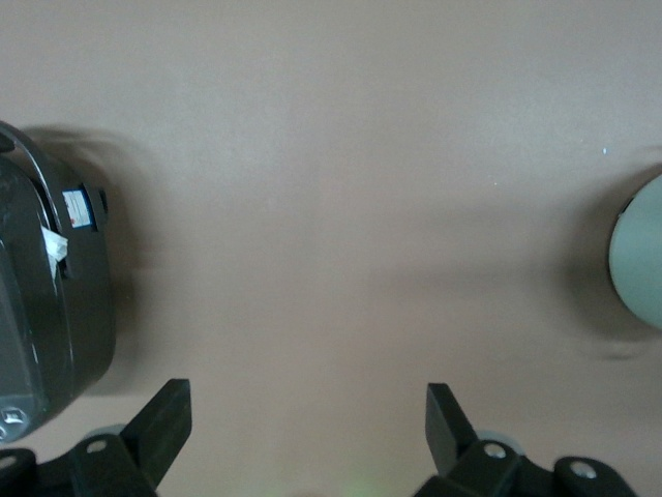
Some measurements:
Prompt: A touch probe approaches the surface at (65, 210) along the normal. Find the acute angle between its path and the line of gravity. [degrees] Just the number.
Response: 81

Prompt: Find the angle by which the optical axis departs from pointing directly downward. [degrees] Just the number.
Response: 11

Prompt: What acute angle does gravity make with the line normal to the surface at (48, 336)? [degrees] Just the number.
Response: 69

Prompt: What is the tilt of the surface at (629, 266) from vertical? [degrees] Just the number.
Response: 1

